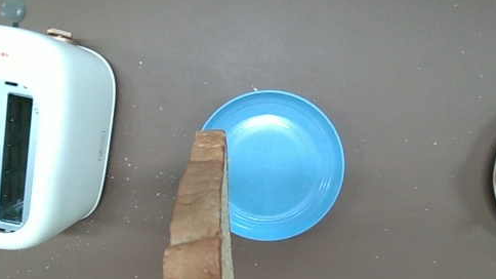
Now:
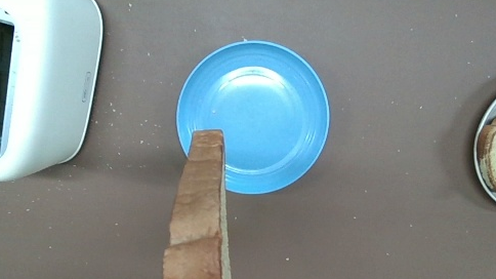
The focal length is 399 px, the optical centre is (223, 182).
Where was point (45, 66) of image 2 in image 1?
[64, 134]
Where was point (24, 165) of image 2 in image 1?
[45, 229]
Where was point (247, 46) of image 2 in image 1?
[258, 96]
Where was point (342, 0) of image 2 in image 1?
[349, 44]
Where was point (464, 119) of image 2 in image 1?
[480, 152]
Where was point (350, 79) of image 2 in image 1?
[362, 120]
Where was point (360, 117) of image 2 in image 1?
[374, 156]
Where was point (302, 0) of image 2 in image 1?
[309, 47]
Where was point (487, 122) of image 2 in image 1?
out of view
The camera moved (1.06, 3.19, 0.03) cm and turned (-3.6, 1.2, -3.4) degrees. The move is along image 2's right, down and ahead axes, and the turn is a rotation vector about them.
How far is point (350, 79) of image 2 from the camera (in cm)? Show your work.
Same point in image 1: (362, 120)
Lens distortion: small
With the camera's turn undone = (362, 120) rotated by (3.6, -1.2, 3.4) degrees = (358, 103)
Parallax in y = 103 − 79 = 24 px
Pixels from centre = 103 − 182 = -79 px
Depth = (focal length × move down − pixels from centre × move ahead) / parallax = (399 × 3.19 − (-79) × 0.03) / 24 = (1272.81 − (-2.37)) / 24 = 1275.18 / 24 = 53.1 cm
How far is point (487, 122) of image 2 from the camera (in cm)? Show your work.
Same point in image 1: out of view, so can't triangulate
Depth by eye ≈ 52.5 cm
